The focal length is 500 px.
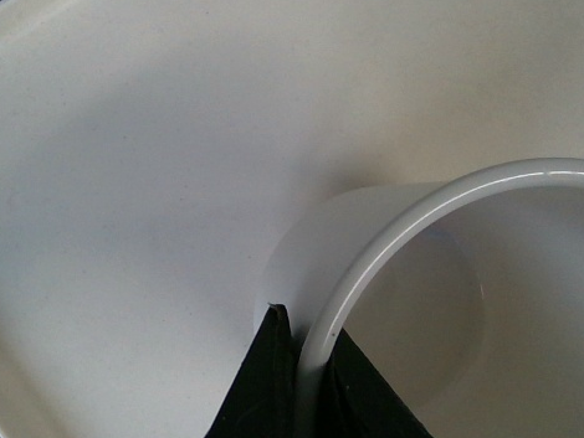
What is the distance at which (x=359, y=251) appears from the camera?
8.0 centimetres

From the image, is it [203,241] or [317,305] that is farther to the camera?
[203,241]

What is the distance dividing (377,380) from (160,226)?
0.124 meters

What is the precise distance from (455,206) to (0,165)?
0.542 feet

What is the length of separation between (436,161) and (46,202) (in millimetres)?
150

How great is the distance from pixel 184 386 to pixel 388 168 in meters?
0.114

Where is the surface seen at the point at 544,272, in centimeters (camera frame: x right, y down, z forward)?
(7.0, 1.5, 14.4)

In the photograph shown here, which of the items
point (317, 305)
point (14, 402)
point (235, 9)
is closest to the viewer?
point (317, 305)

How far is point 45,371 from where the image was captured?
175 mm

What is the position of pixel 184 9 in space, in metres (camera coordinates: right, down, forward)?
(-0.041, -0.081, 0.187)

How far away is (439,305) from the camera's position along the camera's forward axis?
0.574ft

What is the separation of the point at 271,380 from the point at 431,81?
0.158 metres

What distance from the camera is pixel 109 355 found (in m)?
0.179

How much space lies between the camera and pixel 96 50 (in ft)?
0.596

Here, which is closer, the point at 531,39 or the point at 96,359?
the point at 96,359

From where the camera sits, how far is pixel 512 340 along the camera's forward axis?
0.160 metres

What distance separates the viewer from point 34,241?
6.94 inches

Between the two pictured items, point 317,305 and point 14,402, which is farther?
point 14,402

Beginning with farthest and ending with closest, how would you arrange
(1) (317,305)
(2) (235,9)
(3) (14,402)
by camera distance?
(2) (235,9) > (3) (14,402) > (1) (317,305)

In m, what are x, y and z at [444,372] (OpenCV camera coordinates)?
(0.052, 0.053, 0.173)

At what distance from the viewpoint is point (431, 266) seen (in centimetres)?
17.5

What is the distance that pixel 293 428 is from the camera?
0.078 meters

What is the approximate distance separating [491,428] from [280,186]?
10.5 cm
